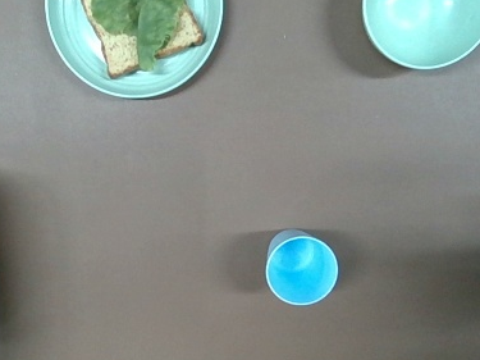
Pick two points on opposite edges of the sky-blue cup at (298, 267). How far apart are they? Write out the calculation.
True span ~ 8.5 cm
Opposite edges: (266, 267), (337, 267)
Apparent span = 337 - 266 = 71 px
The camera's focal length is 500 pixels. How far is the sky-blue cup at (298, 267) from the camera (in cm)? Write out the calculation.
Distance from the camera = focal length * true span / apparent span = 500 * 8.5 / 71 = 59.9 cm
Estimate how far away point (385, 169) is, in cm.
59.1
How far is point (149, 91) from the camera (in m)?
0.574
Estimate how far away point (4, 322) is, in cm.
65.3
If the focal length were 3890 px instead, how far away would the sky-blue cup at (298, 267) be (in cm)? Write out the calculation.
Distance from the camera = focal length * true span / apparent span = 3890 * 8.5 / 71 = 465.7 cm
